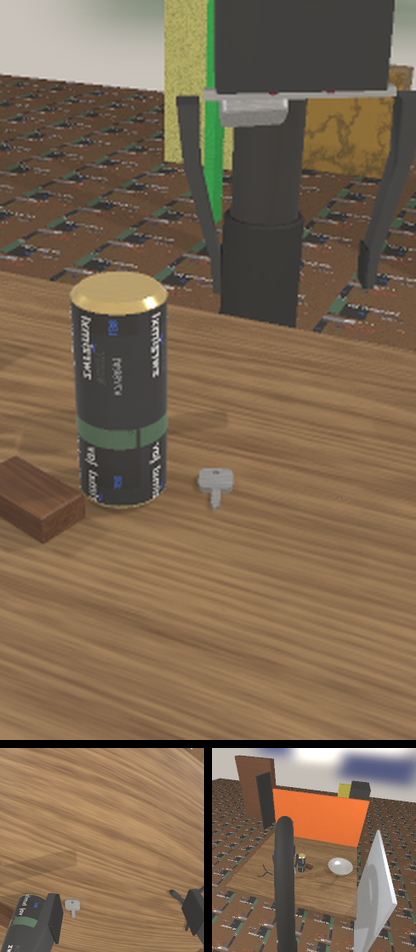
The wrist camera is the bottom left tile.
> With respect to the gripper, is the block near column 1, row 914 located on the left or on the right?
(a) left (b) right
a
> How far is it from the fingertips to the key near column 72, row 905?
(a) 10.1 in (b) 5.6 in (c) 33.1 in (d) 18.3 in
b
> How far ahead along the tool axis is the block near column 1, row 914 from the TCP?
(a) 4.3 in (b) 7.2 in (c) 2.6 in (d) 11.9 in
c
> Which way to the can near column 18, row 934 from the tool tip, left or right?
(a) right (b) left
b
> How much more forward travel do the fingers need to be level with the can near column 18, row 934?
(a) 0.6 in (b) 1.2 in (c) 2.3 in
a
